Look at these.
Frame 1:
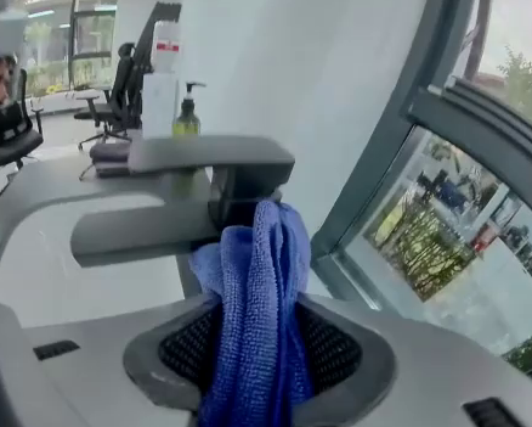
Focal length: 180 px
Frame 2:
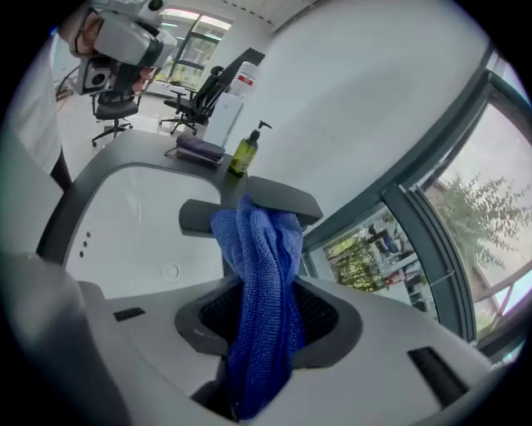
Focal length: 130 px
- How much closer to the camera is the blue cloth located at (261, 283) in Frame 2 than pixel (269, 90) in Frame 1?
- 262 mm
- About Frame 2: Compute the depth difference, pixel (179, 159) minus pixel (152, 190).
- ~83 mm
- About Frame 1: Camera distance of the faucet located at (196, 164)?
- ~83 mm
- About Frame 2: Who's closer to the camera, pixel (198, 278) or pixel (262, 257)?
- pixel (262, 257)
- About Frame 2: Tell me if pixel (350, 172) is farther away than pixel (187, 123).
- no
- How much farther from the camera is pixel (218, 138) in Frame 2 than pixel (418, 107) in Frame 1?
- 1217 mm
